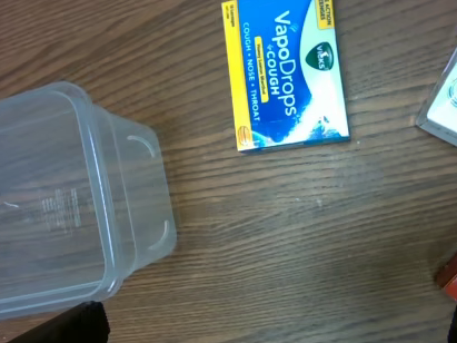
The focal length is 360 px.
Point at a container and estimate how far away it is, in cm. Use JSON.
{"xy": [43, 173], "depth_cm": 33.2}
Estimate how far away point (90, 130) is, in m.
0.21
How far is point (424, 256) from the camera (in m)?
0.26
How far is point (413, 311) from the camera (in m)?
0.26
